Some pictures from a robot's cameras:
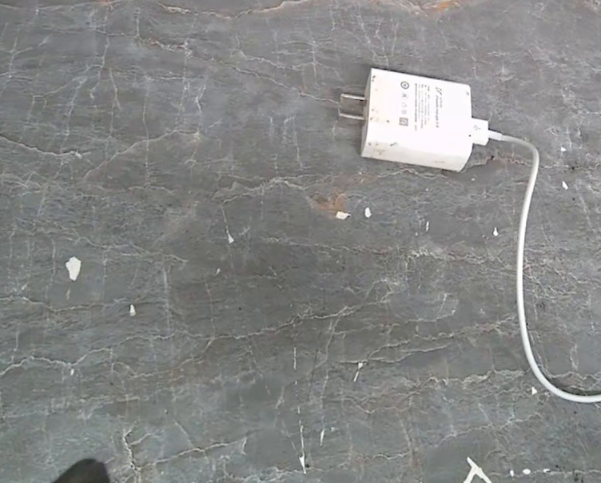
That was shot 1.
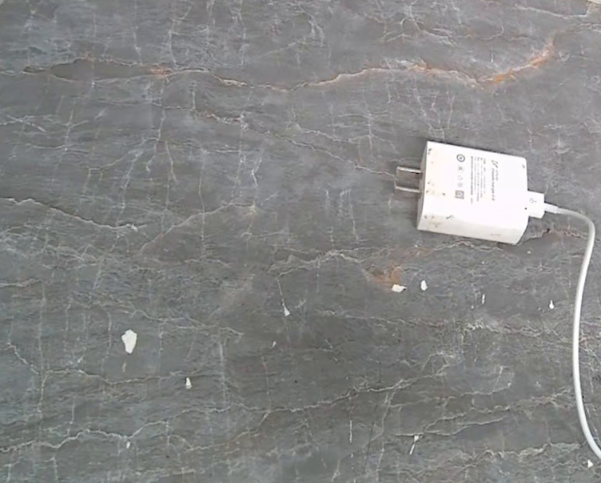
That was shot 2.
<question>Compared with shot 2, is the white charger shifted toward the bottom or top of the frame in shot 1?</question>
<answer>Top</answer>
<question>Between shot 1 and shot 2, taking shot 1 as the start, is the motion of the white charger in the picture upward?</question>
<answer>No</answer>
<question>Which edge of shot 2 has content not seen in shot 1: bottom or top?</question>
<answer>Top</answer>
